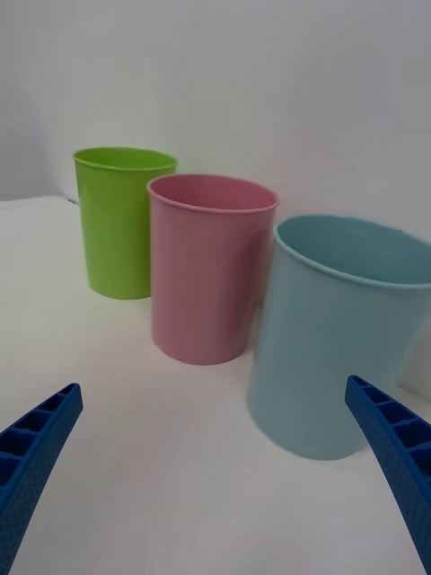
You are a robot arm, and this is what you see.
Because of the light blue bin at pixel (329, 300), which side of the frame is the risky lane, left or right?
right
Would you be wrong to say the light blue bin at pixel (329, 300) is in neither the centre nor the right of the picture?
yes
